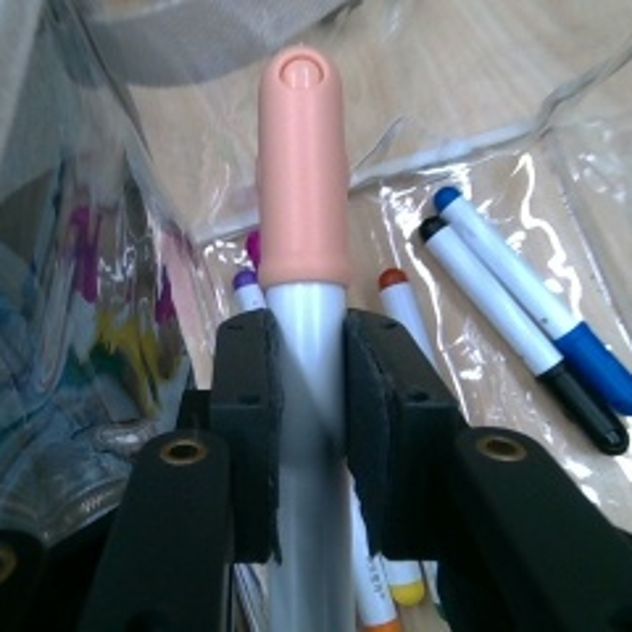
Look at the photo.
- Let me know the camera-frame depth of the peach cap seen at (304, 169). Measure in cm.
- 11.1 centimeters.
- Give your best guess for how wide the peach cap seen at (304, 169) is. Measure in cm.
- 1.8 centimeters.
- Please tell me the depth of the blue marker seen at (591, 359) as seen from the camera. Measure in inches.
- 10.0 inches.
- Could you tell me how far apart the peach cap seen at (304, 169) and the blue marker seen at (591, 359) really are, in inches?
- 8.1 inches.
